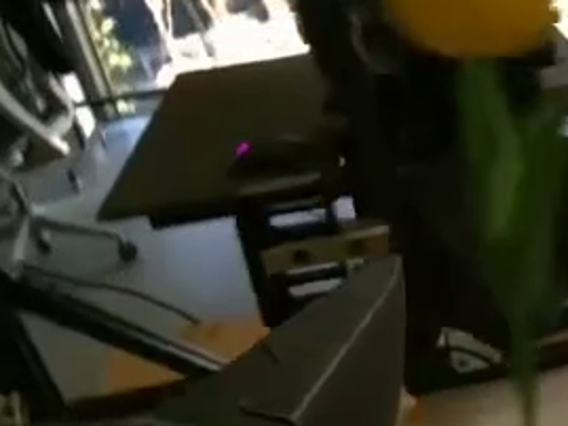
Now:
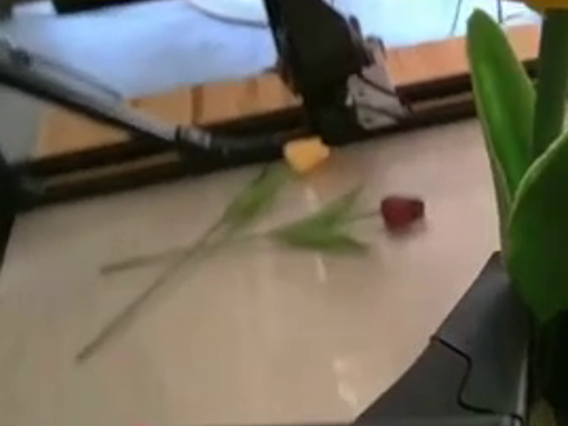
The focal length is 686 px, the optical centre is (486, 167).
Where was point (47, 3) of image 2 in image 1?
[144, 219]
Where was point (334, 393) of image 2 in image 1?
out of view
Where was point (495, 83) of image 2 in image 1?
moved
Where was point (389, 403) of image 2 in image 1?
on the gripper
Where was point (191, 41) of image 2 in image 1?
hidden
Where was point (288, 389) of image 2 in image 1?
out of view
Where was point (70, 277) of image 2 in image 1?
out of view
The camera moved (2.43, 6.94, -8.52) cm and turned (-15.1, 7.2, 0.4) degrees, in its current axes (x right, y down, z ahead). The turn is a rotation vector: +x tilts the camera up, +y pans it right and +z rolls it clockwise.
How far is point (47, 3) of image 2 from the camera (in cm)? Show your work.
Match in image 1: (144, 219)
Lens distortion: too large to triangulate
Estimated depth ≈ 101.8 cm
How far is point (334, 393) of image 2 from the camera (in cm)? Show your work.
Match in image 1: out of view, so can't triangulate
Estimated depth ≈ 59.4 cm
